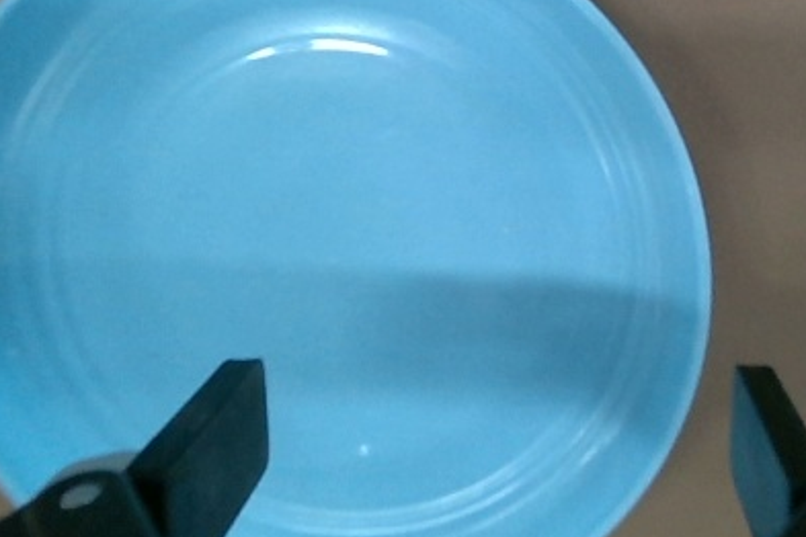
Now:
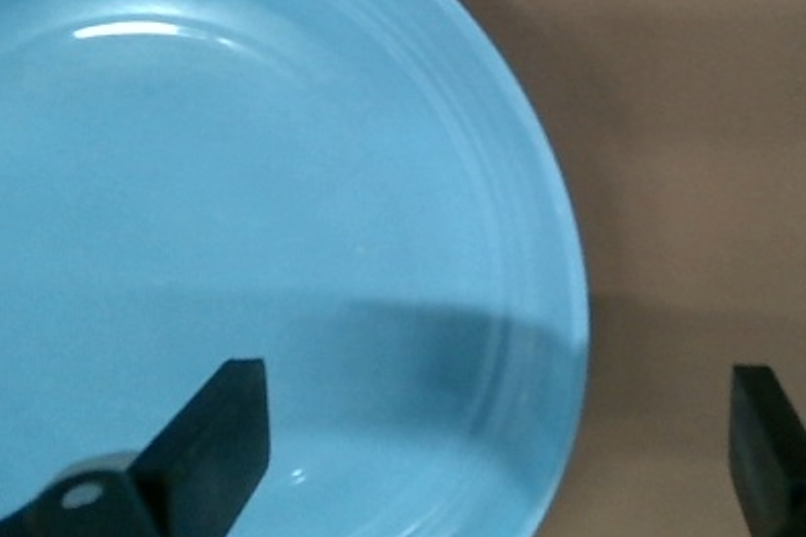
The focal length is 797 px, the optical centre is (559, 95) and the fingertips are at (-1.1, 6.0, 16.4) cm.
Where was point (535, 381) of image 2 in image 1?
[656, 343]
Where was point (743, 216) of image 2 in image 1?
out of view
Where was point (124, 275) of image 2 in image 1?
[303, 254]
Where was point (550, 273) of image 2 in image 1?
[673, 250]
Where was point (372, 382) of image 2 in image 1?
[510, 345]
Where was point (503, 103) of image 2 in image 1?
[638, 104]
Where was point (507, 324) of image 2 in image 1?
[631, 295]
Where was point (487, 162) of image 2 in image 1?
[618, 156]
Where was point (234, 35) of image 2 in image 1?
[403, 50]
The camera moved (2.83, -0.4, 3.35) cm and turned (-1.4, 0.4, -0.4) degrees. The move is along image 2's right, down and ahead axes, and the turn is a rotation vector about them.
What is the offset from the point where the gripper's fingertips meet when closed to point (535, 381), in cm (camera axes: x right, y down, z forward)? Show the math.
Same point in image 1: (656, 343)
Lens distortion: small
With the camera's turn undone = (656, 343) rotated by (1.4, -0.4, 0.4) degrees = (648, 322)
Parallax in x = 648 − 535 = 113 px
Pixels from centre = 648 − 559 = 89 px
Depth = (focal length × move right − pixels from centre × move ahead) / parallax = (797 × 2.83 − 89 × 3.35) / 113 = (2255.51 − 298.15) / 113 = 1957.36 / 113 = 17.3 cm
Right of the camera = (x − centre x) × depth / focal length = (535 − 559) × 17.3 / 797 = -0.5 cm
Down from the camera = (y − centre y) × depth / focal length = (381 − 95) × 17.3 / 797 = 6.2 cm
From the fingertips = (right, down, depth) − fingertips = (-0.5, 6.2, 17.3) − (-1.1, 6.0, 16.4) = (0.6, 0.2, 0.9) cm
Between the fingers? maybe
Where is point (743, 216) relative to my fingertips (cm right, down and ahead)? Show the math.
Same point in image 1: out of view, so can't triangulate
Depth by eye ≈ 17.9 cm
Right of the camera = (x − centre x) × depth / focal length = (743 − 559) × 17.9 / 797 = 4.1 cm
Down from the camera = (y − centre y) × depth / focal length = (216 − 95) × 17.9 / 797 = 2.7 cm
From the fingertips = (right, down, depth) − fingertips = (4.1, 2.7, 17.9) − (-1.1, 6.0, 16.4) = (5.2, -3.3, 1.5) cm
Between the fingers? no
